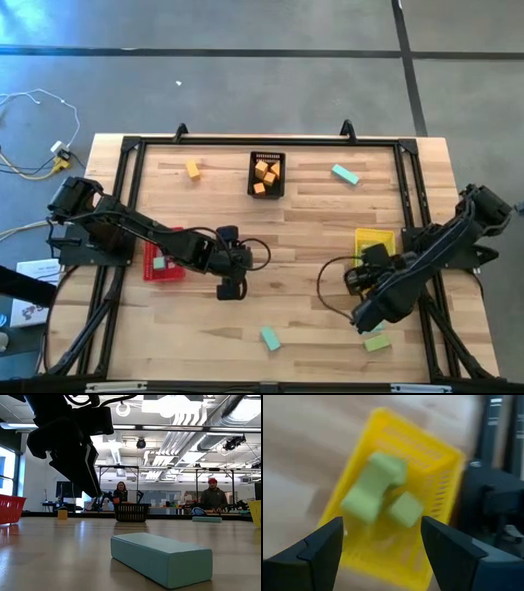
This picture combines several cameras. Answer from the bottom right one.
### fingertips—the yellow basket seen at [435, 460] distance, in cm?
Right now, the yellow basket seen at [435, 460] is 14.0 centimeters from the gripper tips.

